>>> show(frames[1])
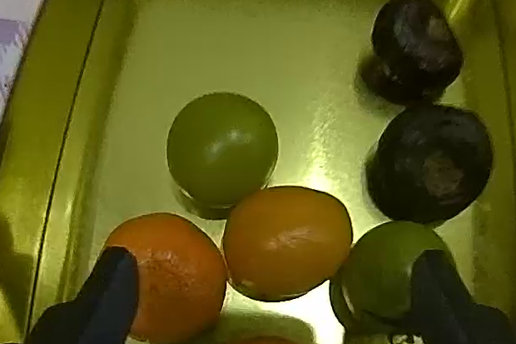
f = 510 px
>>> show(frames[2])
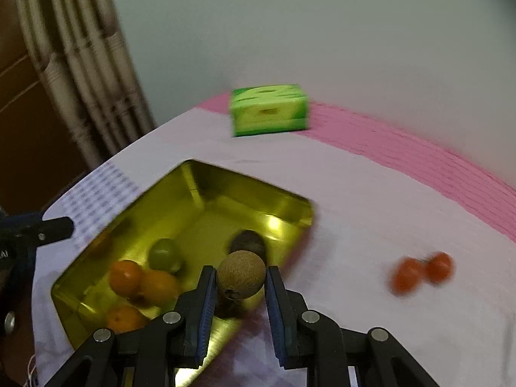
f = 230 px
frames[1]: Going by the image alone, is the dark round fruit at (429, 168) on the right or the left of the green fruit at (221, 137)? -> right
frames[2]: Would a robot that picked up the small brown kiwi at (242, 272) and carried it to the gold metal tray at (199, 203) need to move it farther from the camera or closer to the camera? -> farther
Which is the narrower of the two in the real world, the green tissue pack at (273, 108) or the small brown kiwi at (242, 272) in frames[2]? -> small brown kiwi
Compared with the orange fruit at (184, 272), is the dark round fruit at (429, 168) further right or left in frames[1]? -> right
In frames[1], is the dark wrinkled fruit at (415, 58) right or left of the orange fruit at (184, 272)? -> right
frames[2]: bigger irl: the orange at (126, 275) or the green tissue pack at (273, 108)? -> green tissue pack
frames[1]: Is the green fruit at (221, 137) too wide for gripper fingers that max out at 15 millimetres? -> yep
